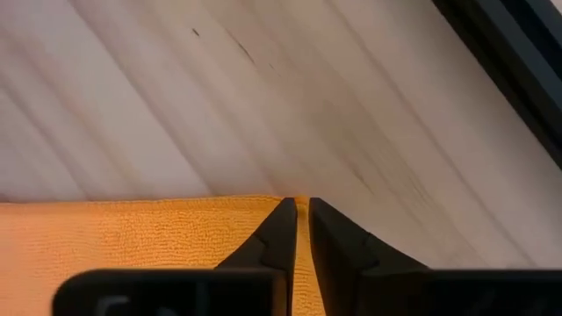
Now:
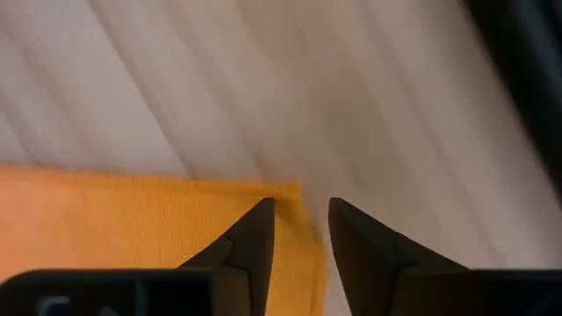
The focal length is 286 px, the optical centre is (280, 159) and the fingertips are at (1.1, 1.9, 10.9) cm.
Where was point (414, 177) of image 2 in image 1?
[421, 179]
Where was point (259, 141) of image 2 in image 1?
[272, 160]
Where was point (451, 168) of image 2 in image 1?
[457, 168]
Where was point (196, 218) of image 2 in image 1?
[221, 231]
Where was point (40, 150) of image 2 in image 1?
[90, 187]
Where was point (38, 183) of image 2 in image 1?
[90, 214]
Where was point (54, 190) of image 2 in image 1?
[104, 218]
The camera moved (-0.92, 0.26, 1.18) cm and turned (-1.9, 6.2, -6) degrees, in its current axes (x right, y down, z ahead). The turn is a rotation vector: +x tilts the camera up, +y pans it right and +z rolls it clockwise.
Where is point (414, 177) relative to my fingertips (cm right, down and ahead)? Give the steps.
In image 1: (421, 179)
Lens distortion: small
Without the rotation = (421, 179) rotated by (1.9, -6.2, 6) degrees = (382, 181)
Disparity in x = 382 - 414 = -32 px
Pixels from centre = 382 - 280 = 102 px
Depth = (focal length * move right - pixels from centre * move ahead) / disparity = (286 * (-0.92) - 102 * 1.18) / (-32) = (-263.12 - 120.36) / (-32) = -383.48 / (-32) = 12.0 cm
Right of the camera = (x - centre x) * depth / focal length = (414 - 280) * 12.0 / 286 = 5.6 cm
Down from the camera = (y - centre y) * depth / focal length = (177 - 159) * 12.0 / 286 = 0.8 cm
Offset = (right, down, depth) - fingertips = (5.6, 0.8, 12.0) - (1.1, 1.9, 10.9) = (4.5, -1.1, 1.1) cm
Between the fingers? maybe
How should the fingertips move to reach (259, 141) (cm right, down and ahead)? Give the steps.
In image 1: (272, 160)
Lens distortion: small
Without the rotation = (272, 160) rotated by (1.9, -6.2, 6) degrees = (241, 148)
Disparity in x = 241 - 259 = -18 px
Pixels from centre = 241 - 280 = -39 px
Depth = (focal length * move right - pixels from centre * move ahead) / disparity = (286 * (-0.92) - (-39) * 1.18) / (-18) = (-263.12 - (-46.02)) / (-18) = -217.1 / (-18) = 12.1 cm
Right of the camera = (x - centre x) * depth / focal length = (259 - 280) * 12.1 / 286 = -0.9 cm
Down from the camera = (y - centre y) * depth / focal length = (141 - 159) * 12.1 / 286 = -0.8 cm
Offset = (right, down, depth) - fingertips = (-0.9, -0.8, 12.1) - (1.1, 1.9, 10.9) = (-2.0, -2.7, 1.2) cm
Between the fingers? no
